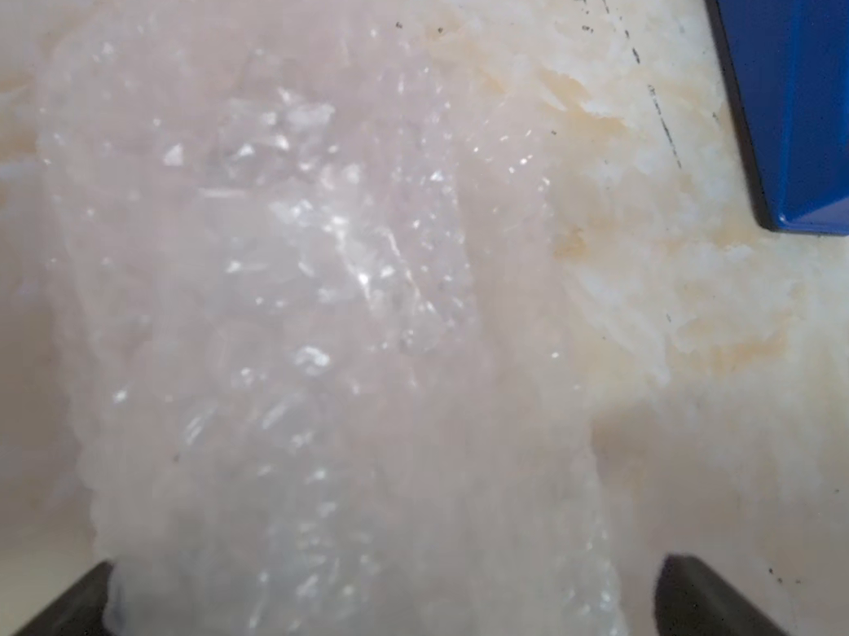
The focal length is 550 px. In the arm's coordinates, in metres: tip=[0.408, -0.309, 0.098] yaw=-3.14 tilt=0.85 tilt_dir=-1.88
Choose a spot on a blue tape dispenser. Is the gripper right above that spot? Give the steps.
Blue tape dispenser: pixel (823, 47)
Where the gripper would land: (304, 540)
Error right in the picture ~ 0.212 m
Error up in the picture ~ 0.185 m
Picture right, in the arm's axes = (cos(yaw), sin(yaw)) = (cos(-3.14), sin(-3.14)) = (-1.000, -0.002)
Picture up, in the arm's axes = (-sin(yaw), cos(yaw)) = (0.002, -1.000)
Move = error right * picture right + error up * picture up = 0.212 * (-1.000, -0.002) + 0.185 * (0.002, -1.000) = (-0.212, -0.185) m
Goal = tip + move = (0.408, -0.309) + (-0.212, -0.185) = (0.196, -0.494) m
Length of the move = sqrt((-0.212)**2 + (-0.185)**2) = 0.281 m
Lined up (within 0.02 m)? 0.281 >= 0.02, so no
